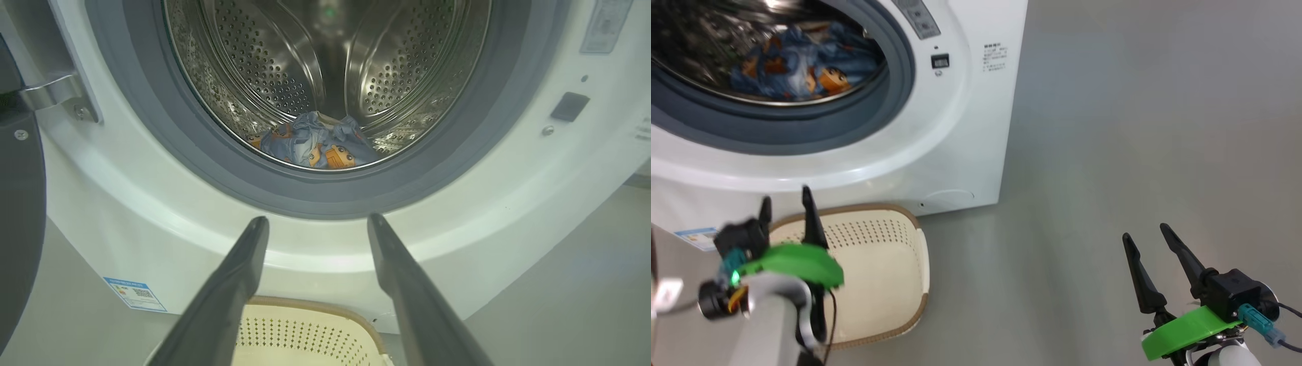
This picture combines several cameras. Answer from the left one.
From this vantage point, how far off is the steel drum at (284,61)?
0.471 metres.
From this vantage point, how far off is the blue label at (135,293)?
0.378 metres.
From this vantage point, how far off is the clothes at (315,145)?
0.363 metres.
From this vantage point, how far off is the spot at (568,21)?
0.145 metres.
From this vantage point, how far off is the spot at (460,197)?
0.243 metres.
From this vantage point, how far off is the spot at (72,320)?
0.400 metres.
